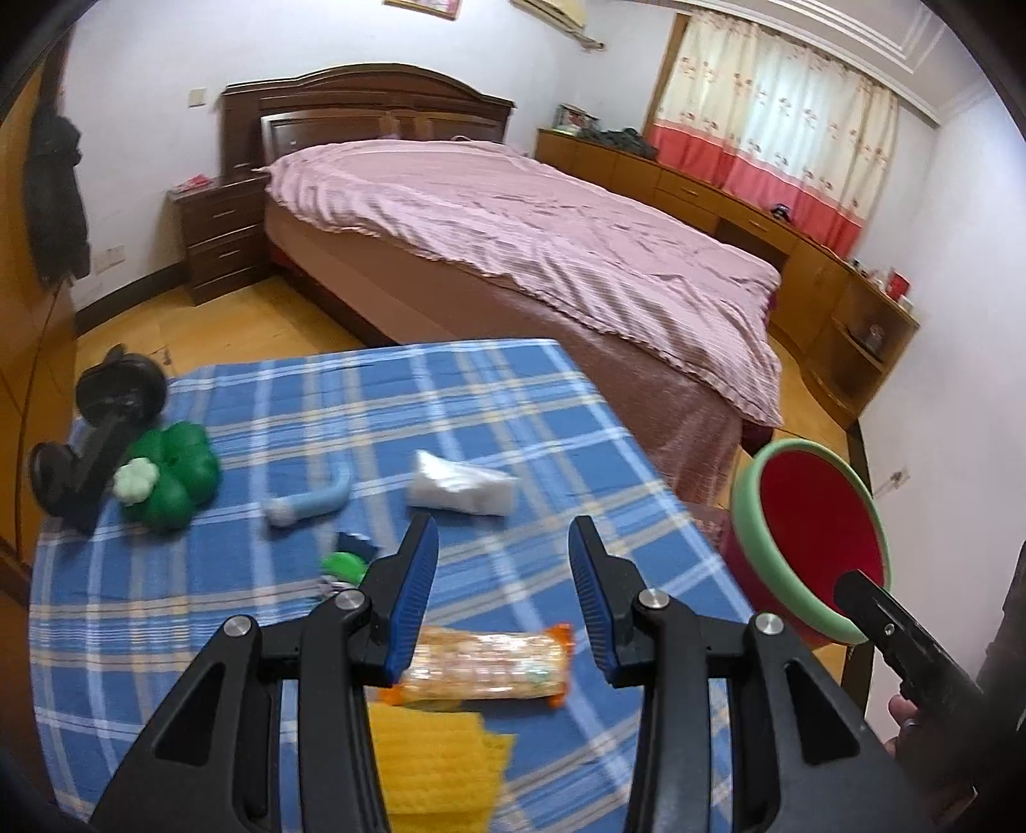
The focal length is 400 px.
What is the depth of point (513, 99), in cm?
231.1
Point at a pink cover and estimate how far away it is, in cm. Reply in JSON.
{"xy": [546, 243], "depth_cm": 85.9}
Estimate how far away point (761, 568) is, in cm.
26.6
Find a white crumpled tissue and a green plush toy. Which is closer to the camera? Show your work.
White crumpled tissue: pixel (462, 490), depth: about 25.3 cm
Green plush toy: pixel (170, 474), depth: about 19.8 cm
Depths: 19.8 < 25.3
Closer to the camera: green plush toy
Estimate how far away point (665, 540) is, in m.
0.280
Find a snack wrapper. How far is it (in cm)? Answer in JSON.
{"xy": [487, 663], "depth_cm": 17.8}
